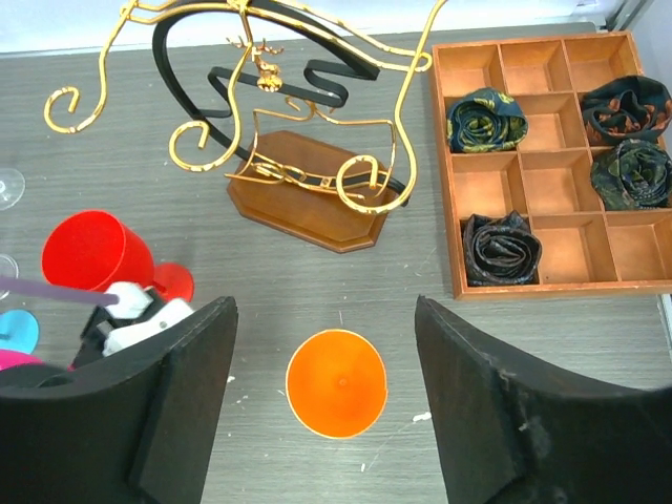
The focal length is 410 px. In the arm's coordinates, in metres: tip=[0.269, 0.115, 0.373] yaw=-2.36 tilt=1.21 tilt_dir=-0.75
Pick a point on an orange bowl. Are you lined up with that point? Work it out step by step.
Orange bowl: at (334, 380)
Going straight down, the gripper lands at: (353, 364)
Offset right in the picture ≈ -0.020 m
Offset up in the picture ≈ -0.014 m
Picture right, in the arm's axes = (cos(yaw), sin(yaw)) = (cos(-2.36), sin(-2.36)) = (-0.710, -0.704)
Picture up, in the arm's axes = (-sin(yaw), cos(yaw)) = (0.704, -0.710)
Move = offset right · picture right + offset up · picture up = -0.020 · (-0.710, -0.704) + (-0.014) · (0.704, -0.710) = (0.004, 0.024) m
Target = tip + move = (0.269, 0.115) + (0.004, 0.024) = (0.273, 0.139) m
Distance to move = √(0.004² + 0.024²) = 0.024 m
Lined up (within 0.02 m)? 0.024 ≥ 0.02, so no
